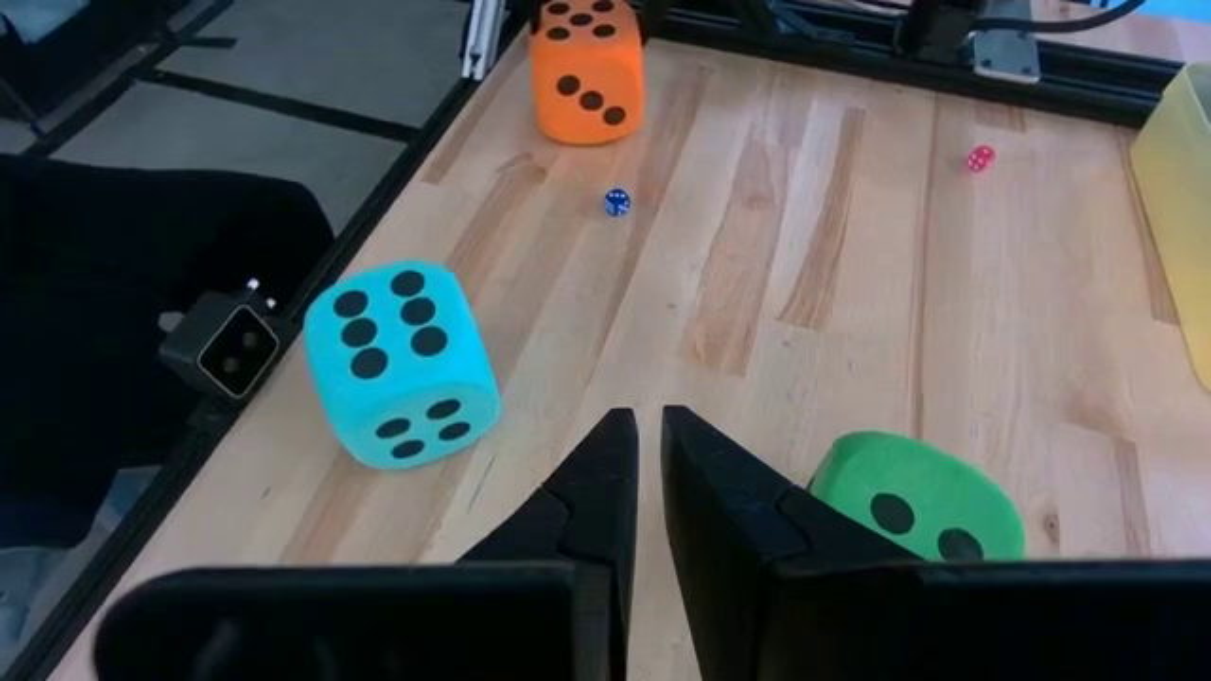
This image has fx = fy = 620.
The breadth of the die at 398,356 is about 78 mm.
Measured from the camera, the die at 398,356 is 286 mm away.
